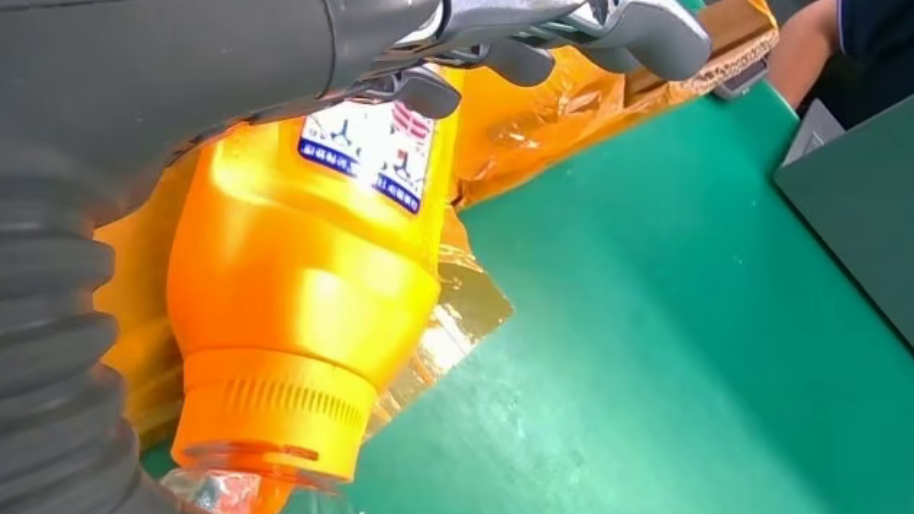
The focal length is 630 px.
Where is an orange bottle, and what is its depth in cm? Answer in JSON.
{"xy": [304, 255], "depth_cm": 14.6}
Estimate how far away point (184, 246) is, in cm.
15.1
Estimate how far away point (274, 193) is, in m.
0.151
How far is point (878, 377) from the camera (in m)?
0.410
